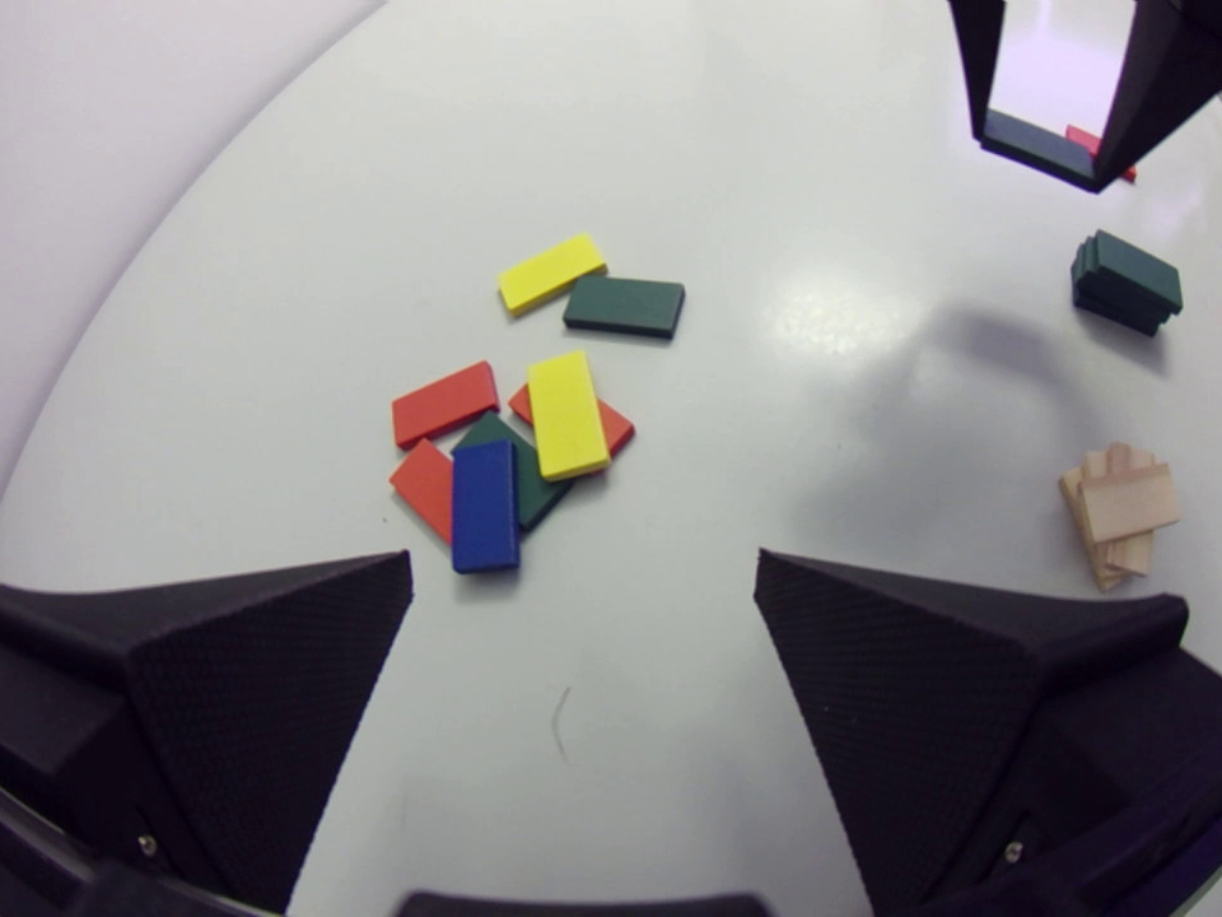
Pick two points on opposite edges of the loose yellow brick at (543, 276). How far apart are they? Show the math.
True span ≈ 4.3 cm
Opposite edges: (501, 299), (596, 248)
Apparent span = sqrt((596 - 501)^2 + (299 - 248)^2) = 108 px
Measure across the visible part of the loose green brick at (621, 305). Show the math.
True span ≈ 4.3 cm
Opposite edges: (567, 299), (681, 312)
Apparent span = sqrt((681 - 567)^2 + (312 - 299)^2) = 115 px
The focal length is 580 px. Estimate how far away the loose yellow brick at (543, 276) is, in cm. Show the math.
Depth = focal length * true span / apparent span = 580 * 4.3 / 108 = 23.1 cm
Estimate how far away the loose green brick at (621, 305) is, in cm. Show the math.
Depth = focal length * true span / apparent span = 580 * 4.3 / 115 = 21.7 cm
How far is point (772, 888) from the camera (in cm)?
11.0
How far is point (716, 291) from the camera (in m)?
0.204
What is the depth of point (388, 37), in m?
0.466
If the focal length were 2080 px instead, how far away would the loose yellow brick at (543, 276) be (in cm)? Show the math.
Depth = focal length * true span / apparent span = 2080 * 4.3 / 108 = 82.8 cm
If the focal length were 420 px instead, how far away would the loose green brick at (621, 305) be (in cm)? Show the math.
Depth = focal length * true span / apparent span = 420 * 4.3 / 115 = 15.7 cm
